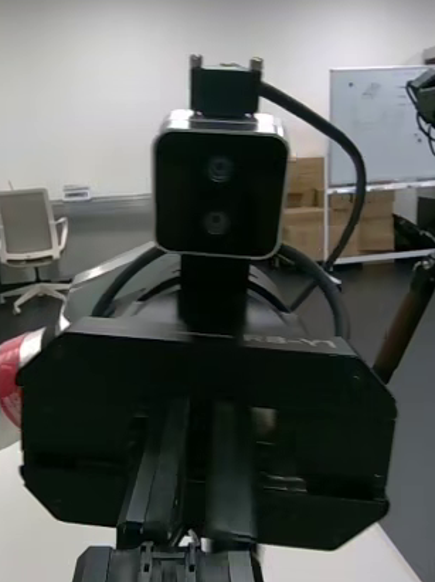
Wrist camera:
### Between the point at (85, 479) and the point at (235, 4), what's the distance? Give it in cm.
546.2 cm.

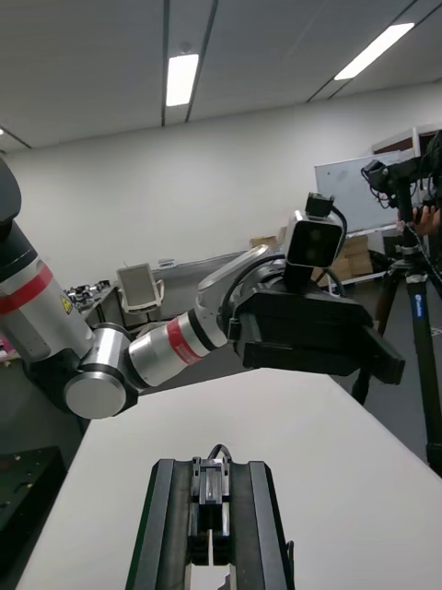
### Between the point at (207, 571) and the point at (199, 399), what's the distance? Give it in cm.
57.4 cm.

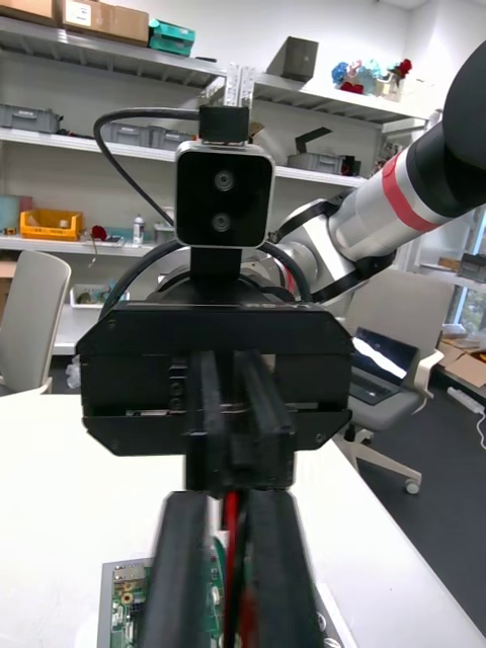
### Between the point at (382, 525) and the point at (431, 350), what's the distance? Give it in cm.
121.8 cm.

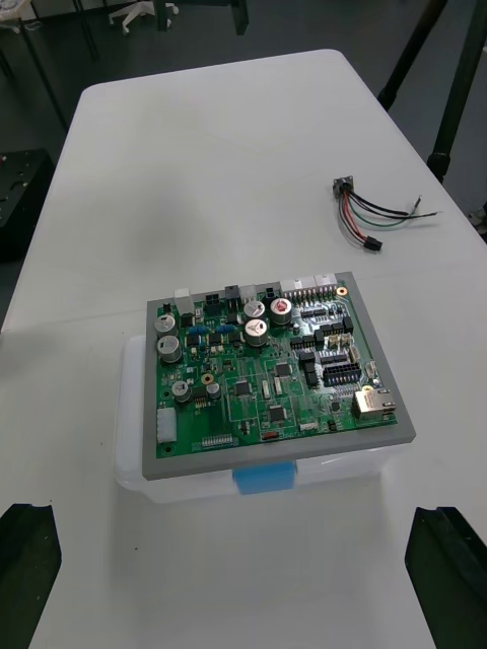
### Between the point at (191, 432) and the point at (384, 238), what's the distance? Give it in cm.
46.2 cm.

